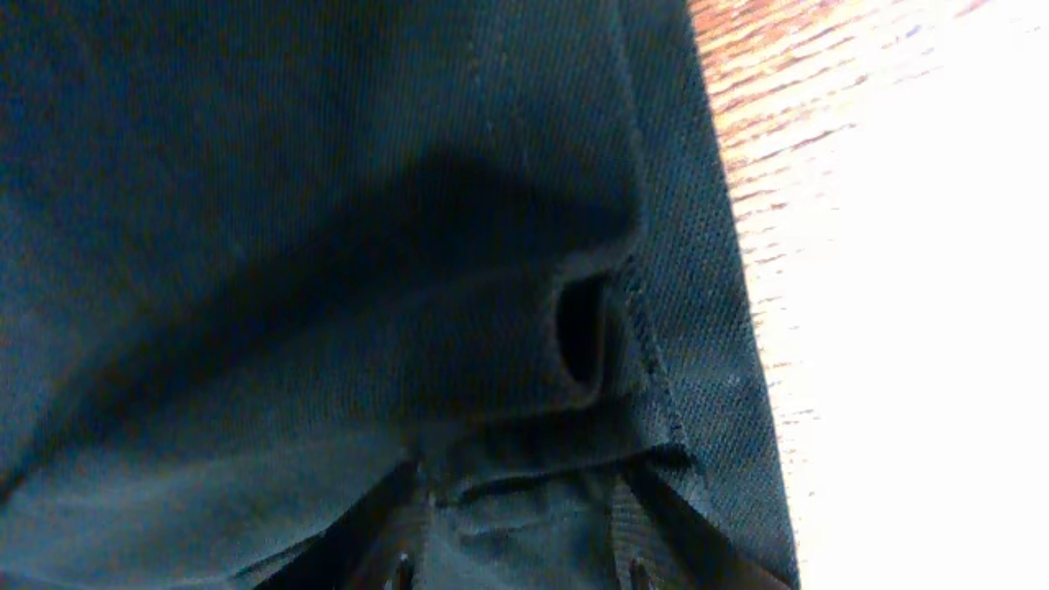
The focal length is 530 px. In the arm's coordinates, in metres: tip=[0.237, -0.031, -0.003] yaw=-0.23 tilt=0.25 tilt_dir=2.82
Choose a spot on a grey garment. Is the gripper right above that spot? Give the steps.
Grey garment: at (322, 186)
Going straight down, the gripper lands at: (522, 479)
Offset right in the picture ~ -0.037 m
Offset up in the picture ~ 0.051 m
Picture right, in the arm's axes = (cos(yaw), sin(yaw)) = (cos(-0.23), sin(-0.23)) = (0.974, -0.228)
Picture up, in the arm's axes = (-sin(yaw), cos(yaw)) = (0.228, 0.974)
Move = offset right * picture right + offset up * picture up = -0.037 * (0.974, -0.228) + 0.051 * (0.228, 0.974) = (-0.024, 0.058) m
Goal = tip + move = (0.237, -0.031) + (-0.024, 0.058) = (0.213, 0.027) m
Distance to move = sqrt((-0.024)**2 + 0.058**2) = 0.063 m
Lined up (within 0.02 m)? 0.063 >= 0.02, so no
